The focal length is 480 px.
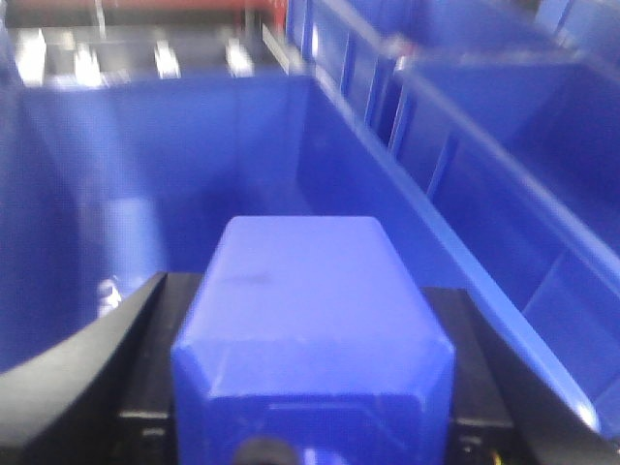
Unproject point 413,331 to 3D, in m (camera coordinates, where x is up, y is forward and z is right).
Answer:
(-0.019, 0.075, 0.018)

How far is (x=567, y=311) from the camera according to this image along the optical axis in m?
0.440

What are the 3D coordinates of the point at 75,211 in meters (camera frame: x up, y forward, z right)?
(0.000, 0.591, -0.275)

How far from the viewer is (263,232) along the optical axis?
119mm

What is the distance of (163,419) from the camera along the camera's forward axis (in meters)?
0.077

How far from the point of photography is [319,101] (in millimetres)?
576

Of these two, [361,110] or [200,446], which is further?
[361,110]

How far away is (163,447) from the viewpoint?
7.7 centimetres

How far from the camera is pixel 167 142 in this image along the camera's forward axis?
0.583m

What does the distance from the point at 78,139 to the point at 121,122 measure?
50mm

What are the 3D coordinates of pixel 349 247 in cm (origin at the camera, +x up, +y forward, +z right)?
(-0.8, 10.7, 1.1)

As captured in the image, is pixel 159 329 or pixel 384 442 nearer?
pixel 384 442

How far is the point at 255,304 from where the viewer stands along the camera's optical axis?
8.3cm

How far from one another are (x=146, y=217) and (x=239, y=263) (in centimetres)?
53.6

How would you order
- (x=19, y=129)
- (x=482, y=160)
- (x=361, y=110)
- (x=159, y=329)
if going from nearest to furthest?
(x=159, y=329), (x=19, y=129), (x=482, y=160), (x=361, y=110)

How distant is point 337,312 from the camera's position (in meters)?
0.080

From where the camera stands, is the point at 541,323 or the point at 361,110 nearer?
the point at 541,323

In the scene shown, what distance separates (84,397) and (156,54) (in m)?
1.002

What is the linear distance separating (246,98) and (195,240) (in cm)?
18.4

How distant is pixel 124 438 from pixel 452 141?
1.742ft

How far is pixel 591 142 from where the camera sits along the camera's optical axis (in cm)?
75.2

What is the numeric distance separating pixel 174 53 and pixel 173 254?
58.4cm

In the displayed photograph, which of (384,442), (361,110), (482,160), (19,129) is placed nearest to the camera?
(384,442)
